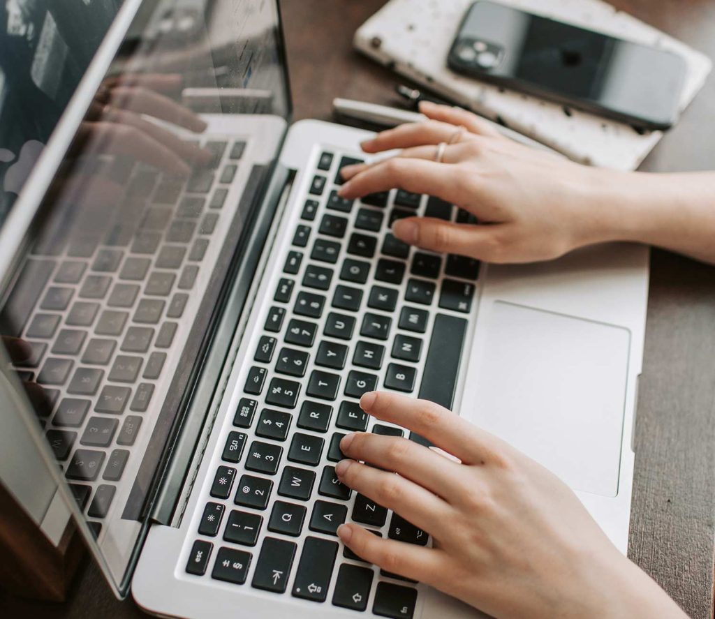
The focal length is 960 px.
| object length the laptop hinge | 208 mm |
| the black keyboard key near [443, 363] z-depth | 547 mm |
